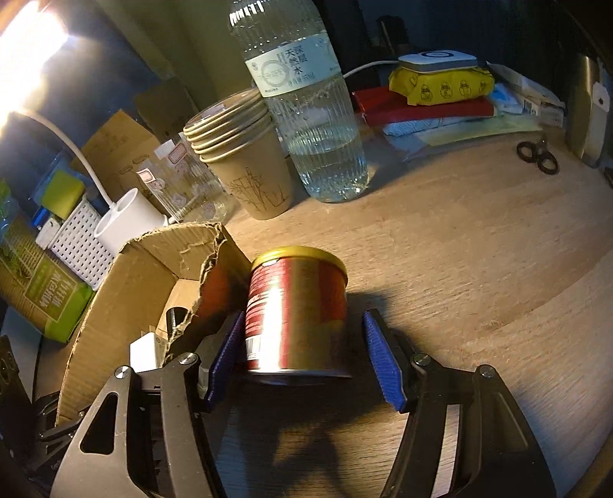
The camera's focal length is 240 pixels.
> How wide is the upright red tin can where the fingers would close on it, in m?
0.047
> Tell me how far into the scene the upright red tin can sits, measured from the camera. Report lengths in m.
0.094
